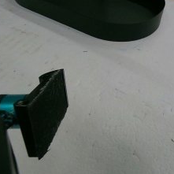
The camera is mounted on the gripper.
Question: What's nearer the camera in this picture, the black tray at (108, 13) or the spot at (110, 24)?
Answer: the spot at (110, 24)

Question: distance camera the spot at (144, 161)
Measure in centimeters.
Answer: ~14.2 centimeters

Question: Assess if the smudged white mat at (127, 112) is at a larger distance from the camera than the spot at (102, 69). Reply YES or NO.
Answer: NO

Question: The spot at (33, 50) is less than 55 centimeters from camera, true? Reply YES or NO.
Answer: YES

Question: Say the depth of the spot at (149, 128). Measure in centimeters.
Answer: ~16.1 centimeters

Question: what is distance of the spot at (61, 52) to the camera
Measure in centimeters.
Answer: ~24.2 centimeters

